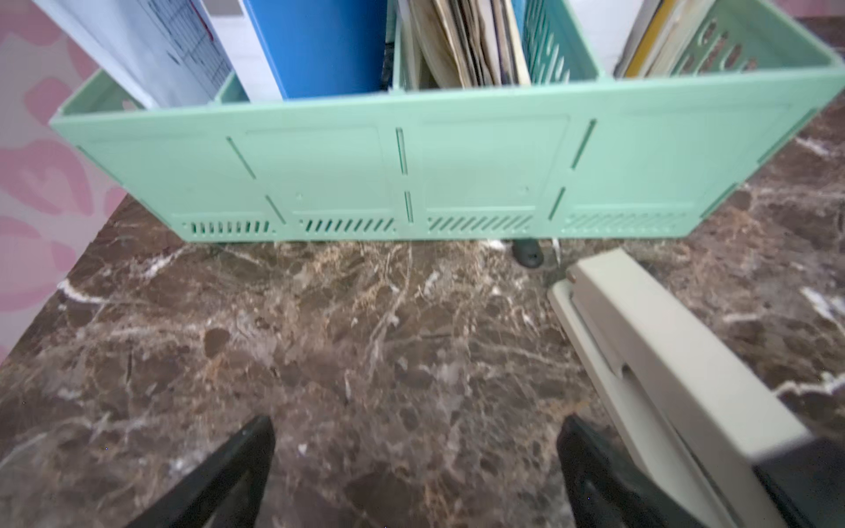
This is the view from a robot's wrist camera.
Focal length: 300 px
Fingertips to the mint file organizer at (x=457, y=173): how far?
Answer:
10.6 cm
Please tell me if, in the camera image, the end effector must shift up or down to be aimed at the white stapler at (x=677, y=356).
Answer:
up
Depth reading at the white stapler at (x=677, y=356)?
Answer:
10.4 cm
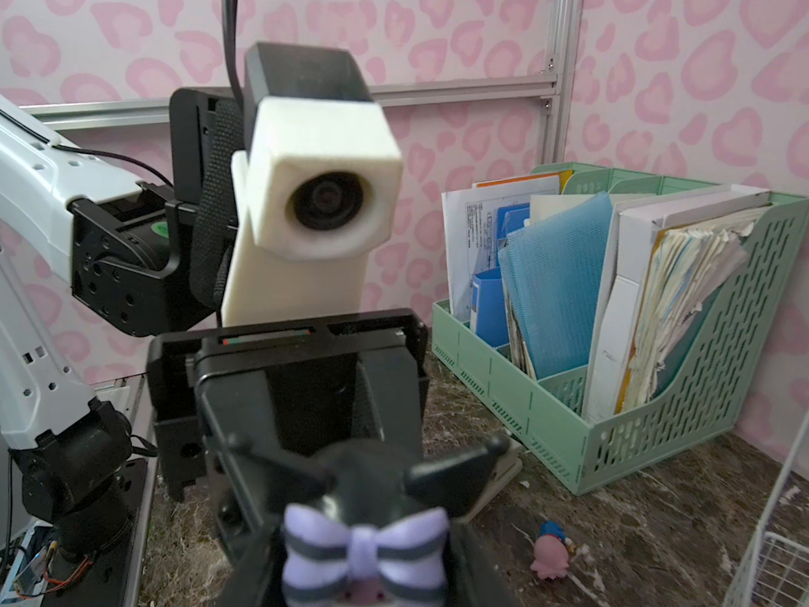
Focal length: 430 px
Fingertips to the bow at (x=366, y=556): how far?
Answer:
1.1 cm
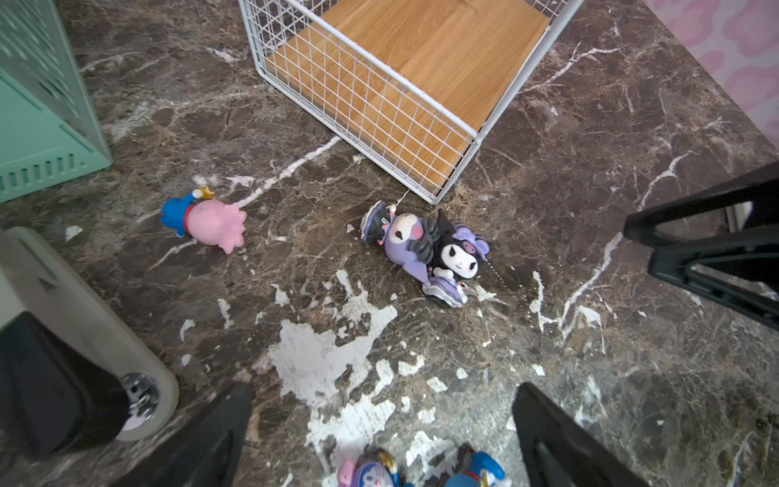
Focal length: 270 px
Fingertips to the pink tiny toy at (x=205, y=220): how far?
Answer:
15.6 cm
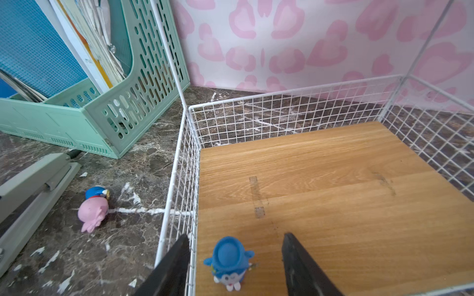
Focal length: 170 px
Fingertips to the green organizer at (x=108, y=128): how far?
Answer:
26.1 cm
